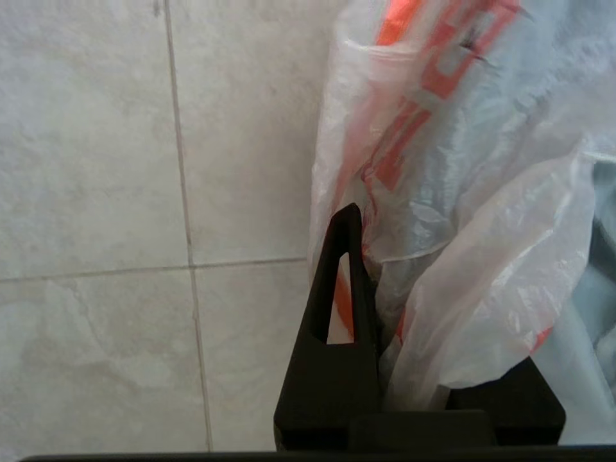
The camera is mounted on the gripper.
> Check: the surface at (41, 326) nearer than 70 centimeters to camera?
yes
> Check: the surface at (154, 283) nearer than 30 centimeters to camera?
no
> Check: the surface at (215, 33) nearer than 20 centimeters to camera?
no
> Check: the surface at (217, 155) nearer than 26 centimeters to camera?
no
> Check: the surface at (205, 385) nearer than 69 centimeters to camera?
yes
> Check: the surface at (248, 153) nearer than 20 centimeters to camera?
no
